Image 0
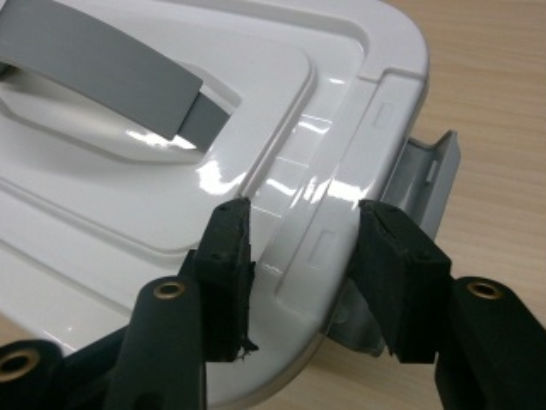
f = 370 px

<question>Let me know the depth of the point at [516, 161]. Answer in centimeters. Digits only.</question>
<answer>26</answer>
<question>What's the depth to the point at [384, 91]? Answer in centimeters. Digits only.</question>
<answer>16</answer>
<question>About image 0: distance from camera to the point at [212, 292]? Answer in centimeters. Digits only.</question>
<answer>7</answer>
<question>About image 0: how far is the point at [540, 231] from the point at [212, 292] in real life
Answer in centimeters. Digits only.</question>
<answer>24</answer>
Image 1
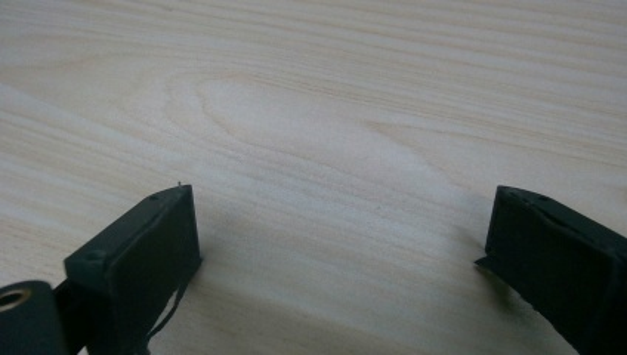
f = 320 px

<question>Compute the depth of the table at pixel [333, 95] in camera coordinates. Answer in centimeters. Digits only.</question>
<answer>13</answer>
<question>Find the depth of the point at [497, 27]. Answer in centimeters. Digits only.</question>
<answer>15</answer>
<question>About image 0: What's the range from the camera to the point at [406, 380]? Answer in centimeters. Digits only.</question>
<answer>20</answer>
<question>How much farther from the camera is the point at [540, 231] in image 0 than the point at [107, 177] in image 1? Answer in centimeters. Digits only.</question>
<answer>12</answer>
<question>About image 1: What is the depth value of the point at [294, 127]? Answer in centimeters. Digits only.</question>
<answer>12</answer>
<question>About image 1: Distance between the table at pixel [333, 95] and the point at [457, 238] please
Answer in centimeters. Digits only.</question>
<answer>7</answer>
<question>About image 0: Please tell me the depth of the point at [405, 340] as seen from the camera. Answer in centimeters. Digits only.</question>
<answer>7</answer>
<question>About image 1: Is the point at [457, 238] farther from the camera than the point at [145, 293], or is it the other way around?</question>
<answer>point at [457, 238]</answer>
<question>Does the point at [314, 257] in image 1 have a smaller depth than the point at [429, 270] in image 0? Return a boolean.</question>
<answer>False</answer>
